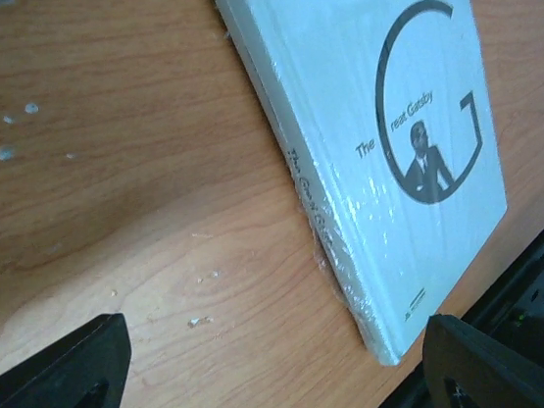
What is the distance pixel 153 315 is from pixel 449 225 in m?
0.172

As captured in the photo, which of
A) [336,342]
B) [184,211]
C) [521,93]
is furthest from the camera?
[521,93]

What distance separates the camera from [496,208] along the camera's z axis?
26.3 centimetres

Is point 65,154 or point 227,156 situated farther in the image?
point 227,156

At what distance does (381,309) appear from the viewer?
0.625ft

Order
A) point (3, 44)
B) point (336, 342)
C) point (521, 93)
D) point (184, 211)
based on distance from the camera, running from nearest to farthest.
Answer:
point (3, 44) < point (184, 211) < point (336, 342) < point (521, 93)

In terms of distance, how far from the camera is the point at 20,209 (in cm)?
11.2

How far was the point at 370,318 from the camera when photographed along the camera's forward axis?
0.189 m

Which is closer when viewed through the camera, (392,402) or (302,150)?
(302,150)

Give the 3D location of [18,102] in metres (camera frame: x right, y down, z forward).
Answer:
(-0.073, -0.029, 0.110)

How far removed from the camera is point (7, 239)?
11.1cm

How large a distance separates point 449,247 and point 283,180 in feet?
0.394

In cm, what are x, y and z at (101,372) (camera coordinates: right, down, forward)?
(-3.6, 3.5, 8.0)

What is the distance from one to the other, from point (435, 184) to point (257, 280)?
0.373 feet

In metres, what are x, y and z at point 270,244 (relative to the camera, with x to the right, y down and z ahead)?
(-0.001, 0.018, 0.170)

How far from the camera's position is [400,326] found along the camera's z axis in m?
0.202

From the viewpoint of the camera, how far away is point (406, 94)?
0.611 ft

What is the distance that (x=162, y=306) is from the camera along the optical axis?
5.59 inches

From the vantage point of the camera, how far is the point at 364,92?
168 mm

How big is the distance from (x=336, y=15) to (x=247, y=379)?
0.159m

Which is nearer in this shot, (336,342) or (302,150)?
(302,150)

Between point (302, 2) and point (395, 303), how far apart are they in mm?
148

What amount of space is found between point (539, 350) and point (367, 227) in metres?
0.210
